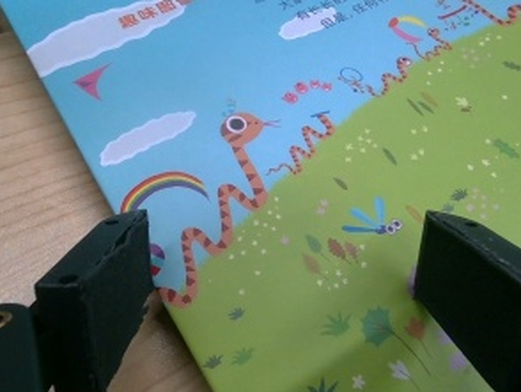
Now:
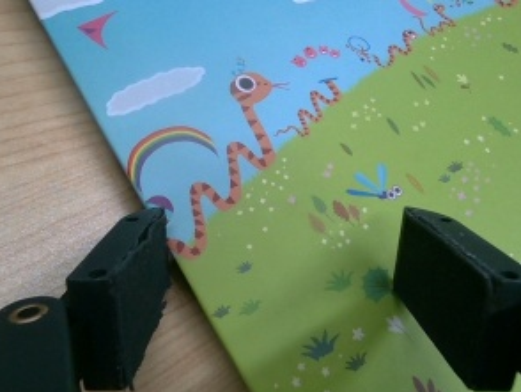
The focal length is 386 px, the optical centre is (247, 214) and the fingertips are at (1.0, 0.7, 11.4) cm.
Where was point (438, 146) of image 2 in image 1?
[439, 174]
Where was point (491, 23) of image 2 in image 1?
[491, 43]
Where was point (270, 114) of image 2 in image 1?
[261, 153]
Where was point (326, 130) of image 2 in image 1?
[320, 165]
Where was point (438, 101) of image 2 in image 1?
[437, 127]
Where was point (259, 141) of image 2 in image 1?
[250, 181]
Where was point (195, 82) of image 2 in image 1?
[186, 126]
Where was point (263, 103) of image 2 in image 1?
[254, 143]
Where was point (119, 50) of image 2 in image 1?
[113, 101]
